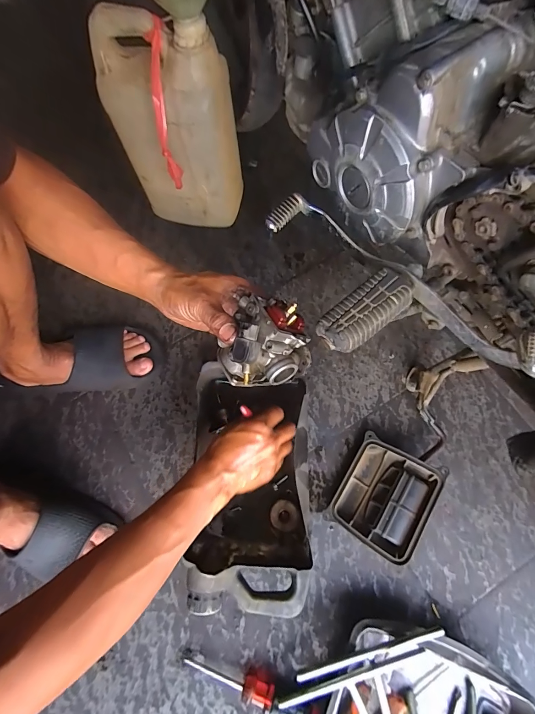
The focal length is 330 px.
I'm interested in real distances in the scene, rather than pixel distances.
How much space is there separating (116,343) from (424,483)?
549mm

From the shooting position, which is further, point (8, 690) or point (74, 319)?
point (74, 319)

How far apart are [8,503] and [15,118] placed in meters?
1.143

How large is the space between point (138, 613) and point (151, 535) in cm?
6.4

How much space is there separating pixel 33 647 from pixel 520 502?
2.039ft

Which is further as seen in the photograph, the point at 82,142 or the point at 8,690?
the point at 82,142

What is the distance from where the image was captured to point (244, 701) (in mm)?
424

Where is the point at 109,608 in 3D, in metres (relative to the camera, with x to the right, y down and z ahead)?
(-0.133, 0.211, 0.280)

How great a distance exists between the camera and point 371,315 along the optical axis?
297mm

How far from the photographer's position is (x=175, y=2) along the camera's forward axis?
36.8 centimetres

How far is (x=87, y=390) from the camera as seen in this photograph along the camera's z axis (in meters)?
0.596

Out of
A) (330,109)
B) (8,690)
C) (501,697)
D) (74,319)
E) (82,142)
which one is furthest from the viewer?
(82,142)

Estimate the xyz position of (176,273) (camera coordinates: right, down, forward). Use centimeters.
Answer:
(-9.8, -9.0, 36.0)

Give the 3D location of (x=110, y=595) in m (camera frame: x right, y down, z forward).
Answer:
(-0.134, 0.203, 0.283)

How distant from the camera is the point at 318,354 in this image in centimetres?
60.7

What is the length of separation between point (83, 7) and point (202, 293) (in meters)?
1.491

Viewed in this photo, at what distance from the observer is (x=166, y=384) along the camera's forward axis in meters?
0.599

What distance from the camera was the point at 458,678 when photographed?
446 millimetres

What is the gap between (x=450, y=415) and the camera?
0.561 metres

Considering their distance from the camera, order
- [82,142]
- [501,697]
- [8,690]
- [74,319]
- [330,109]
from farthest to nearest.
1. [82,142]
2. [74,319]
3. [501,697]
4. [330,109]
5. [8,690]

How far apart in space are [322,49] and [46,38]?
102.5cm

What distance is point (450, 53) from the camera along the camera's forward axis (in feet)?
0.811
